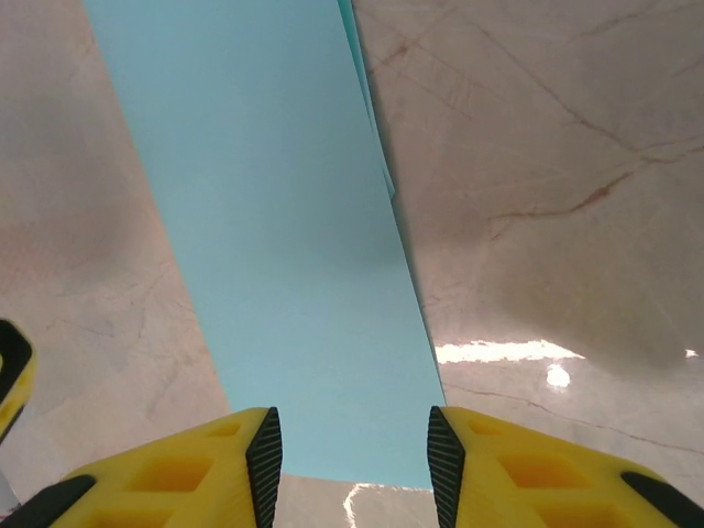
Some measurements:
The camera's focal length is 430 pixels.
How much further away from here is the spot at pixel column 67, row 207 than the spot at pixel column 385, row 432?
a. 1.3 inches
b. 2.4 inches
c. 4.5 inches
b

